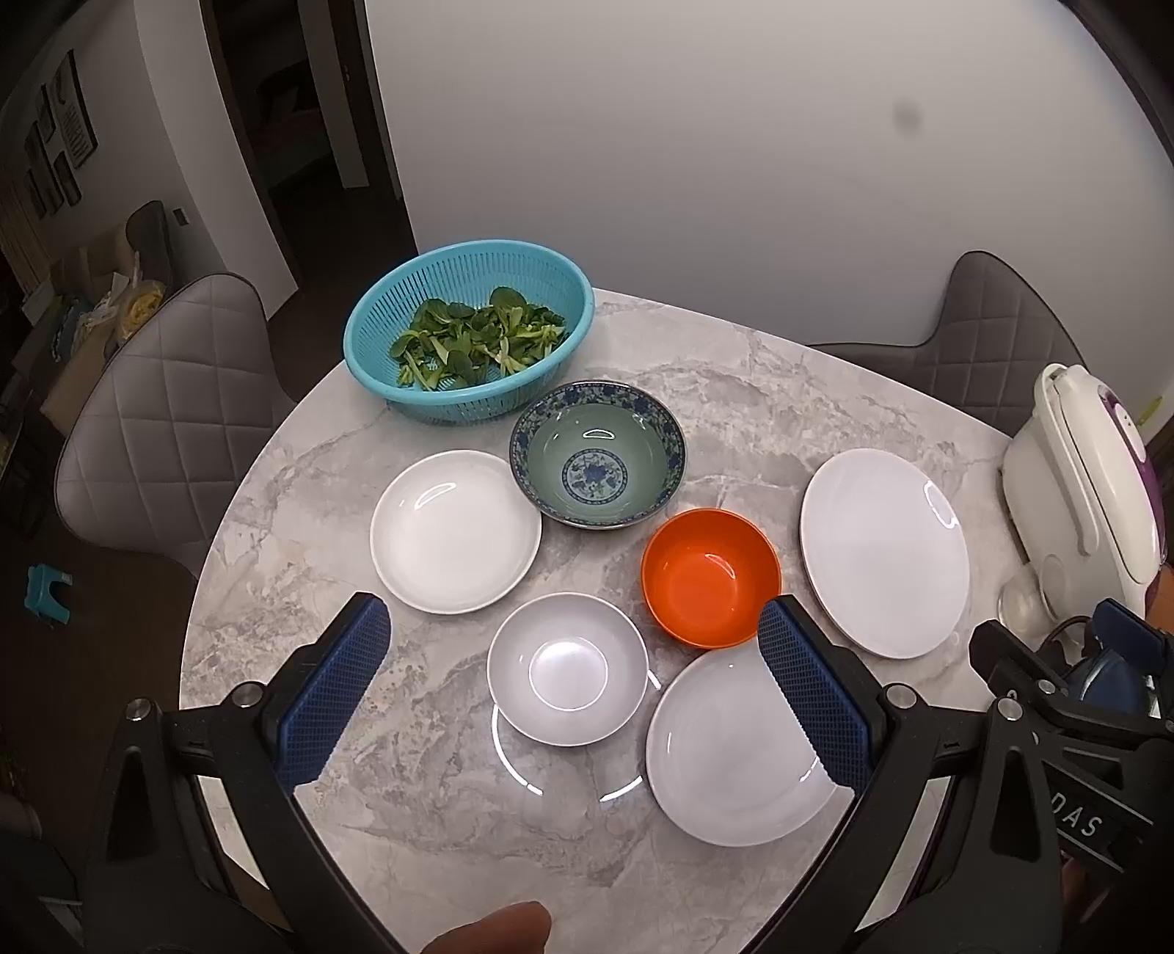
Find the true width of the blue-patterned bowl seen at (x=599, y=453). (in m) About 0.152m
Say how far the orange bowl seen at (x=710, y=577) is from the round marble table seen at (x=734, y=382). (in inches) About 9.3in
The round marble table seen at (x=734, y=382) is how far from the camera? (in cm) About 49.0cm
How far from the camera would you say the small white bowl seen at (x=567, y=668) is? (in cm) About 34.2cm
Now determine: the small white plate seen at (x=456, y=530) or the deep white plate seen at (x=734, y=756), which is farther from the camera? The small white plate
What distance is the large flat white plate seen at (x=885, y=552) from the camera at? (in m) About 0.382m
